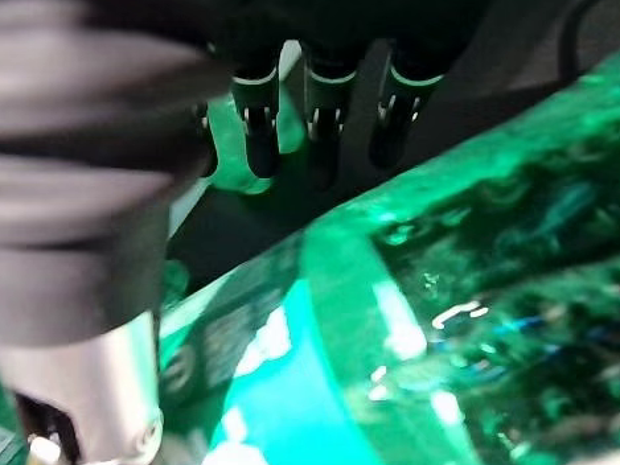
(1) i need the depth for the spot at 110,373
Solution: 2.6 in
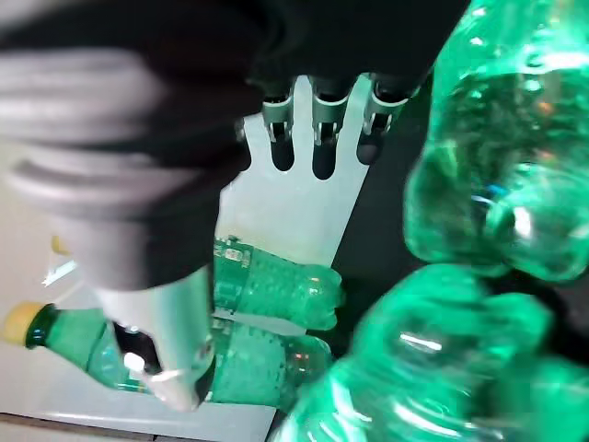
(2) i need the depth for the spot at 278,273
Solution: 12.6 in
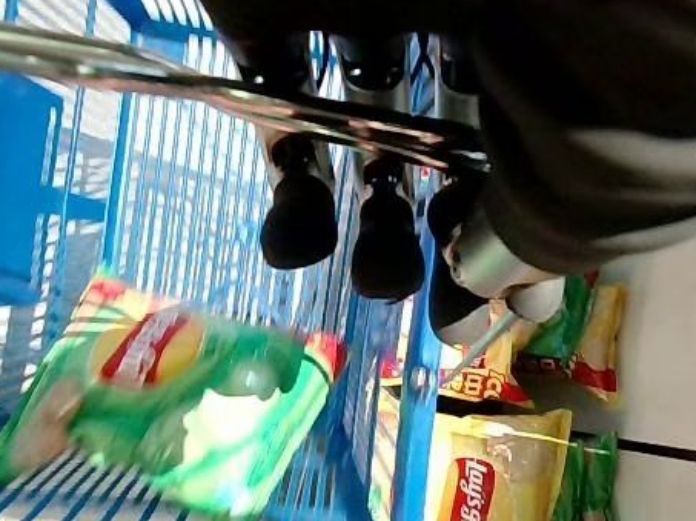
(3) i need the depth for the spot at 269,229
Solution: 4.9 in
